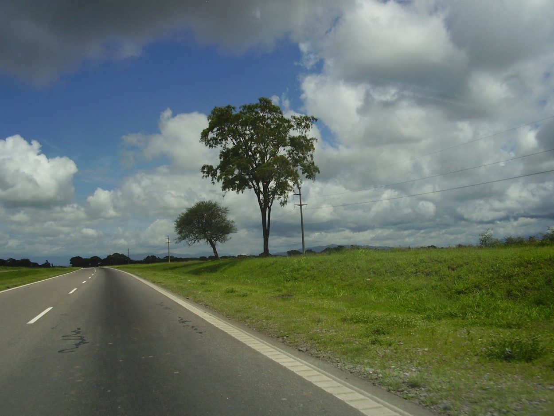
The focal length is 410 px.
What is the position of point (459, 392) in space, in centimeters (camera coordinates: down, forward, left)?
(235, 525, -233)

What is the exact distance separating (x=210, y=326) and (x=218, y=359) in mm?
3410

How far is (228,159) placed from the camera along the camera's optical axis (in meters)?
42.1

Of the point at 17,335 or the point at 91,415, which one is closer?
the point at 91,415

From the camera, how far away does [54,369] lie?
21.2 feet

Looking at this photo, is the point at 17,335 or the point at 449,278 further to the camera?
the point at 449,278

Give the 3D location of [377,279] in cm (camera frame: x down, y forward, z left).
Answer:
(314, 1812, -443)

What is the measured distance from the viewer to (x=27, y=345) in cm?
820

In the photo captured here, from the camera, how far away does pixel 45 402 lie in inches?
197

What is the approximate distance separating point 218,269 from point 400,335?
31.1m

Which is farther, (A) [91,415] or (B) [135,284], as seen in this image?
(B) [135,284]

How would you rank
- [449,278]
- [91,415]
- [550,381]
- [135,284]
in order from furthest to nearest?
[135,284] → [449,278] → [550,381] → [91,415]

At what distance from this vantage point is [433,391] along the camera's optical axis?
5316 millimetres

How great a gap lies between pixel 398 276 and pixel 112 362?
13.3 meters

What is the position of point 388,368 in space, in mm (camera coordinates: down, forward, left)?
(2521, 6461, -1761)

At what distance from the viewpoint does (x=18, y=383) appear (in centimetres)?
571

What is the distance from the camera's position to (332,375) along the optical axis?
6.15 m

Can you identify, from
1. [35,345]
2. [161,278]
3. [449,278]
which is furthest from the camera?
[161,278]

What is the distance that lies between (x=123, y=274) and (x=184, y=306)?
37.3m

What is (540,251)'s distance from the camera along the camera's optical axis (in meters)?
14.9

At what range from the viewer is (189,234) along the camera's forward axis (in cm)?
7125

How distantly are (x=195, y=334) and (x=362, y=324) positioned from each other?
409 centimetres

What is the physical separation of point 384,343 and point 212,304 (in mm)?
8458
